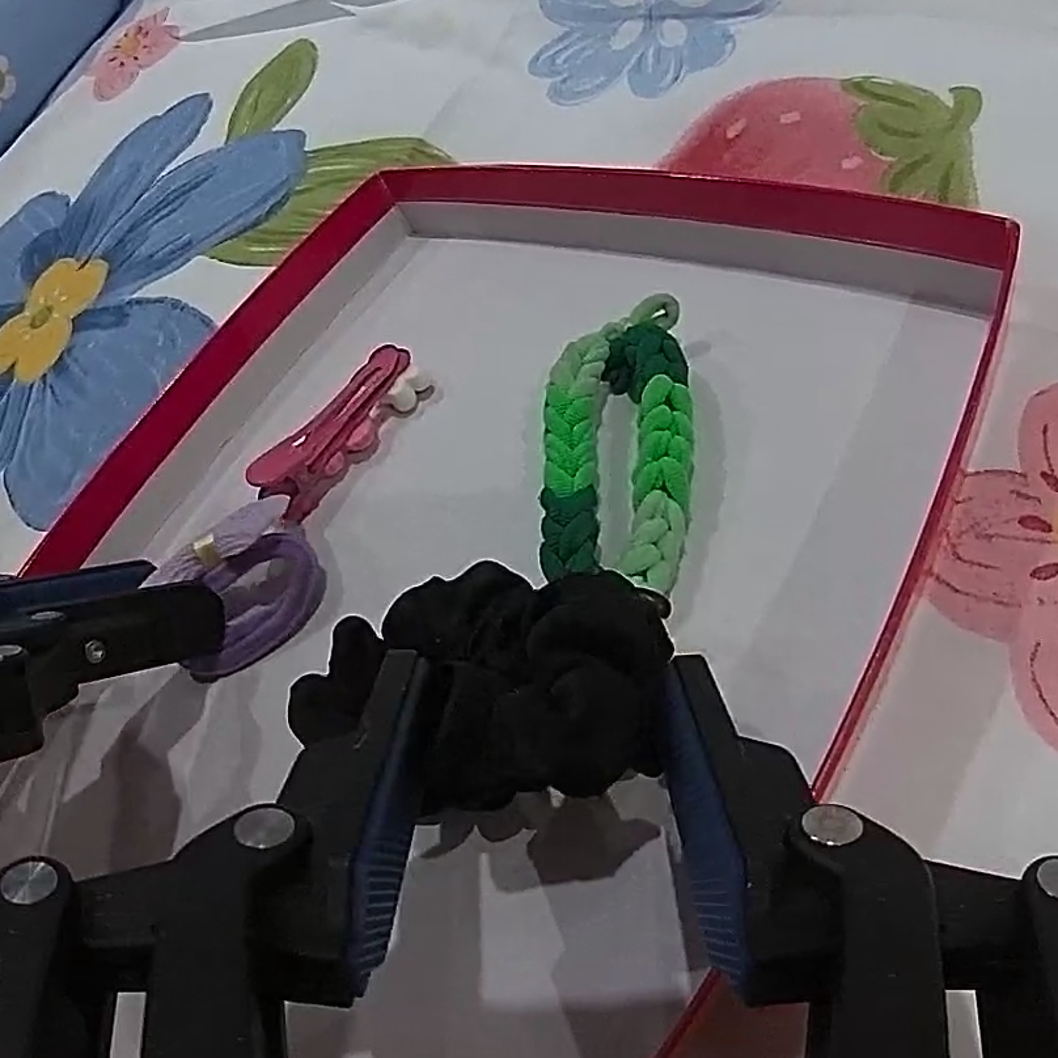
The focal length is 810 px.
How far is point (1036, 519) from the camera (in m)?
0.140
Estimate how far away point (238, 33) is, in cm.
40.1
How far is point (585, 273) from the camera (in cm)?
22.9
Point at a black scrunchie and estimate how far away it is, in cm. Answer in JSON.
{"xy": [544, 693], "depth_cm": 12.3}
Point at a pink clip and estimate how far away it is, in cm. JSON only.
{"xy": [339, 434], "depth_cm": 21.6}
